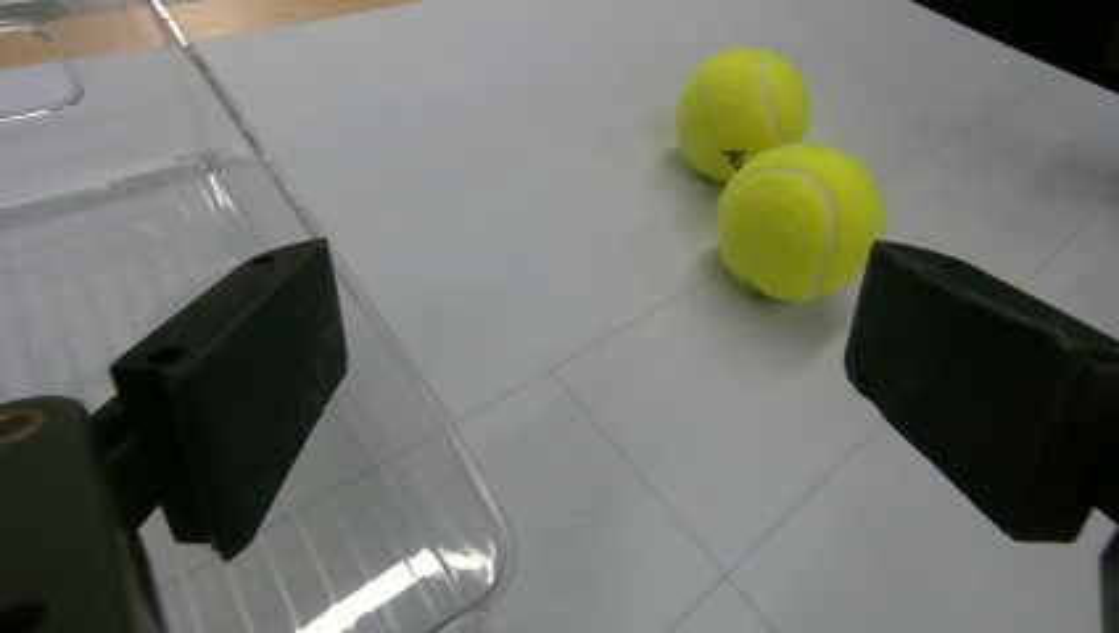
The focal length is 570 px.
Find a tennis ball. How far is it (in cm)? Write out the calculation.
Location: (803, 207)
Edge pixels: (719, 221), (882, 221)
Apparent size = 882 - 719 = 163 px
True size ≈ 6.2 cm
Distance = focal length × true size / apparent size = 570 × 6.2 / 163 = 21.7 cm
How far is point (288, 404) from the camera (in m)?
0.08
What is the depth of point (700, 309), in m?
0.25
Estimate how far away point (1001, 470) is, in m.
0.07
